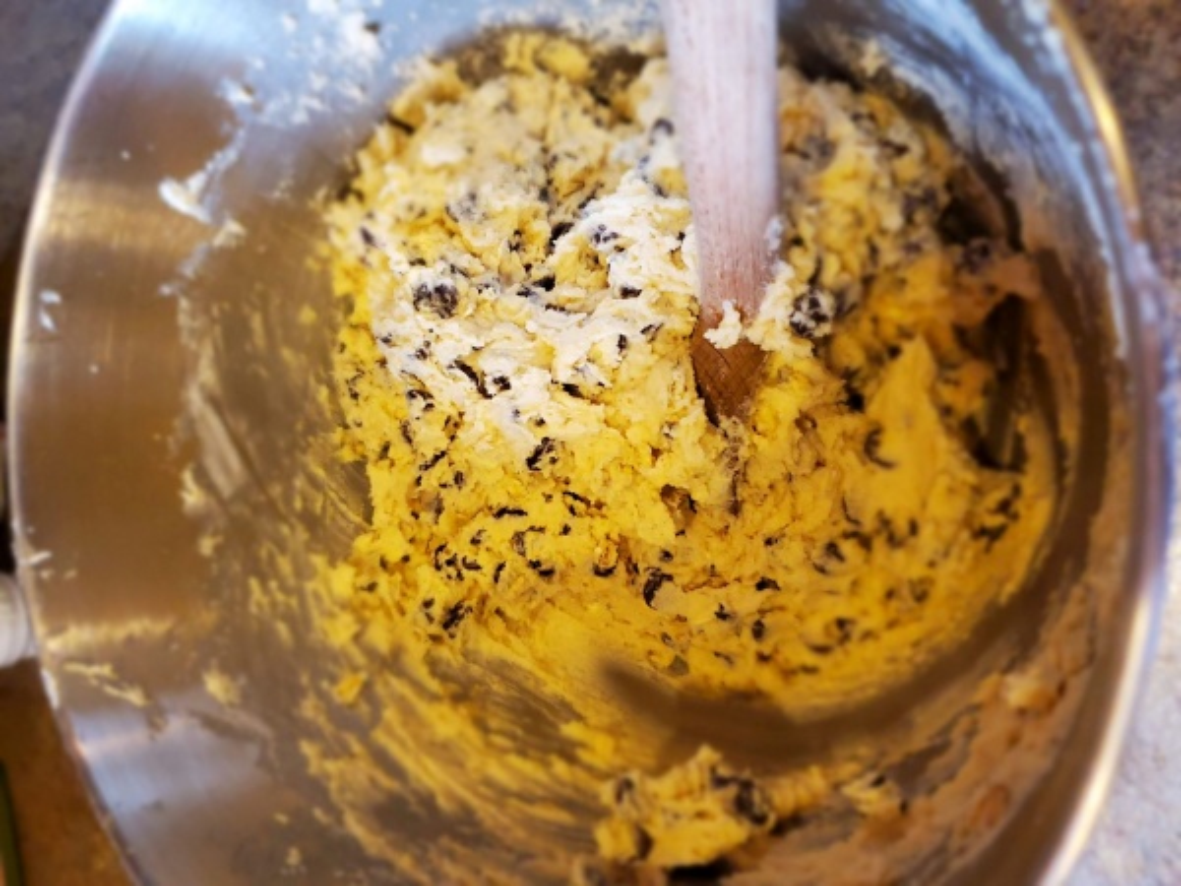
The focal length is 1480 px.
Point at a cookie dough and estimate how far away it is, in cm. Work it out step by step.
Position in the image: (626, 447)
Endpoints: (408, 87), (892, 808)
Apparent size = √((892 − 408)² + (808 − 87)²) = 868 px
Physical size ≈ 17.0 cm
Distance from the camera = focal length × physical size ÷ apparent size = 1480 × 17.0 ÷ 868 = 29.0 cm
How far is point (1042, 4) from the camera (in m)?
0.222
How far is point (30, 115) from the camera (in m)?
0.342
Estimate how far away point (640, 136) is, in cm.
29.8
